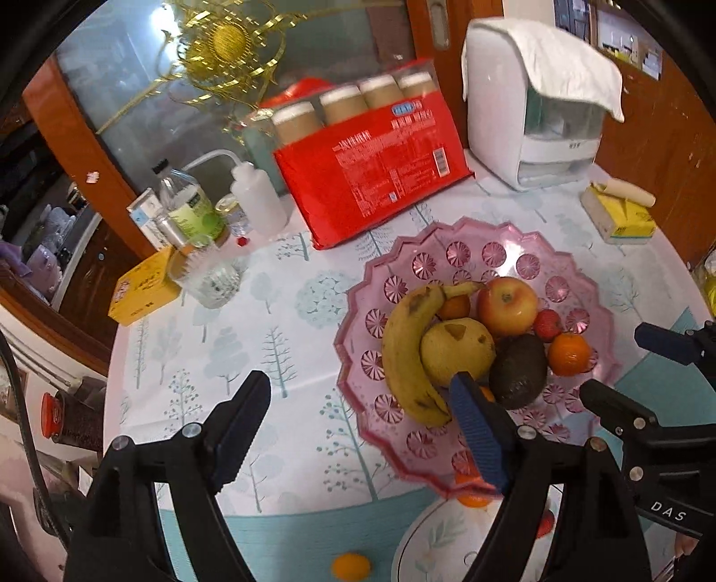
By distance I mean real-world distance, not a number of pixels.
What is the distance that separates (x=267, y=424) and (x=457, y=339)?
0.720 ft

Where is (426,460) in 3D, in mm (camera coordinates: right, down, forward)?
(54, 120, 181)

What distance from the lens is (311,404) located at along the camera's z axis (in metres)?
0.280

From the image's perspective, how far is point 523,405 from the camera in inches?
8.07

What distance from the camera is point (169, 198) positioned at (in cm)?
35.4

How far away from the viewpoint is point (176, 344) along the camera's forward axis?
36.1cm

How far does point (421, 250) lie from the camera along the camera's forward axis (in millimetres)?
290

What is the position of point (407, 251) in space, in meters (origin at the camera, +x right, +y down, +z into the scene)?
(0.054, -0.055, 0.285)

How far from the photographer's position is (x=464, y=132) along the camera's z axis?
44.5 cm

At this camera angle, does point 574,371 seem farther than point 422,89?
No

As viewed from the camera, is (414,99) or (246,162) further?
(246,162)

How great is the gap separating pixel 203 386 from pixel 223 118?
44.8 centimetres

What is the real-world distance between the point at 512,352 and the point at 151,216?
0.624 meters

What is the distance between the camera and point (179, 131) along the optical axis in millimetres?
353

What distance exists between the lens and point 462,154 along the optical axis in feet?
1.229

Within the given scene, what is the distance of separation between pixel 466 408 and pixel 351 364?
0.141 m

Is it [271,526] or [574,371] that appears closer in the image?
[574,371]

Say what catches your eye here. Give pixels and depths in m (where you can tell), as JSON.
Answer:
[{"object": "strawberry", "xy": [548, 323], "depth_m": 0.221}, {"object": "avocado", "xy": [517, 372], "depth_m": 0.204}, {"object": "pink scalloped fruit tray", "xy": [475, 250], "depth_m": 0.289}, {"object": "yellow pear", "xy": [457, 345], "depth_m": 0.221}, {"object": "loose orange", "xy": [351, 565]}, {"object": "yellow box", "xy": [143, 286], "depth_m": 0.388}]
